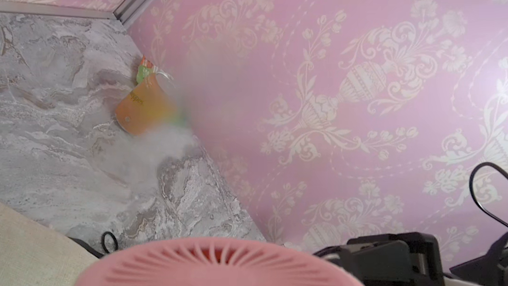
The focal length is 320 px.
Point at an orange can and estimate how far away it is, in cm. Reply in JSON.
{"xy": [147, 108], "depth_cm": 56.1}
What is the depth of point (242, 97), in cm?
82.7
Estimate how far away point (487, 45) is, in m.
0.640
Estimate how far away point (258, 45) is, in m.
0.777
